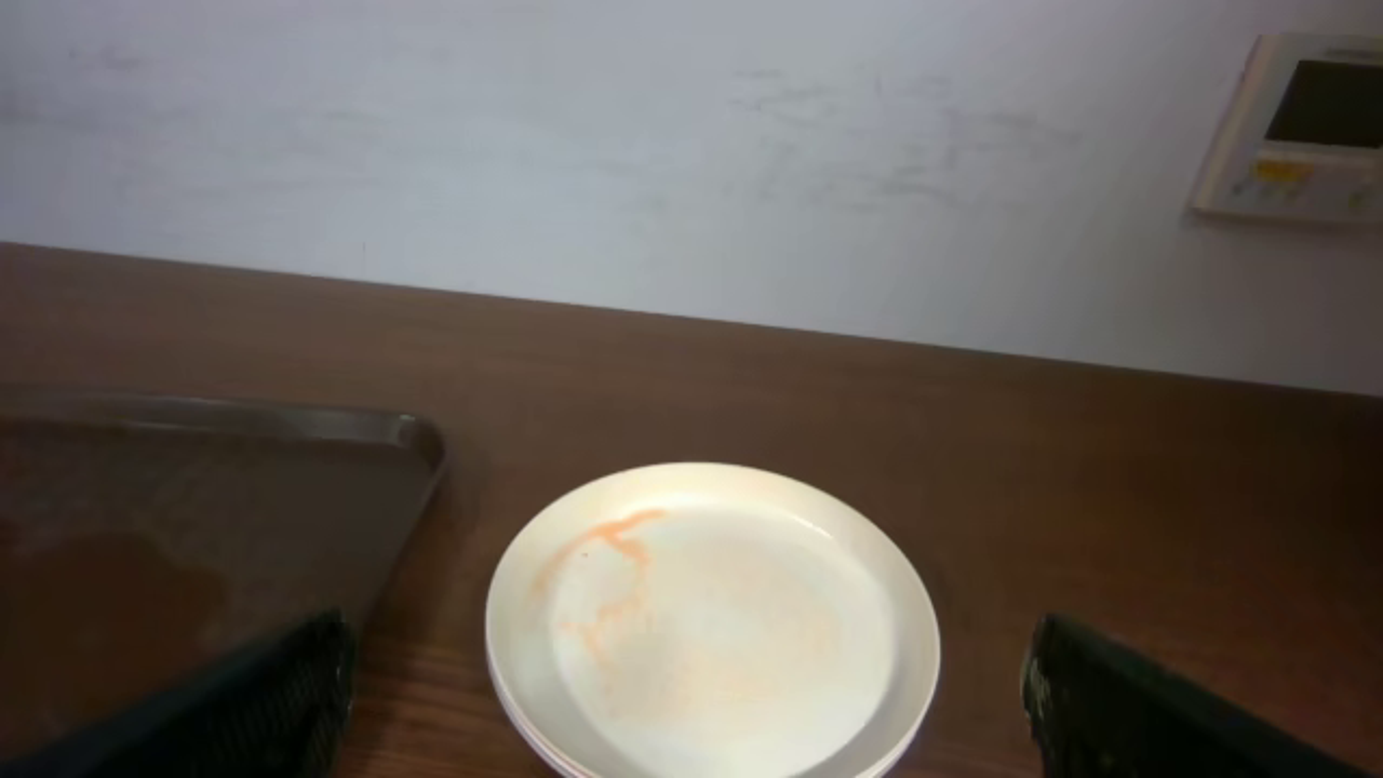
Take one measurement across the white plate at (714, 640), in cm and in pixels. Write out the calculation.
Physical size ≈ 18.8 cm
Edges: (487, 621), (934, 621)
Size in pixels = 934 − 487 = 447 px
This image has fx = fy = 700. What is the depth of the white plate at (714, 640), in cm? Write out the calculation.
Distance = focal length × physical size / size in pixels = 700 × 18.8 / 447 = 29.4 cm
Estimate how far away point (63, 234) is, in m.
0.657
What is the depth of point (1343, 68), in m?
0.474
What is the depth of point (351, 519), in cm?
36.3
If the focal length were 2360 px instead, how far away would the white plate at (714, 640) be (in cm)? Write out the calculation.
Distance = focal length × physical size / size in pixels = 2360 × 18.8 / 447 = 99.3 cm
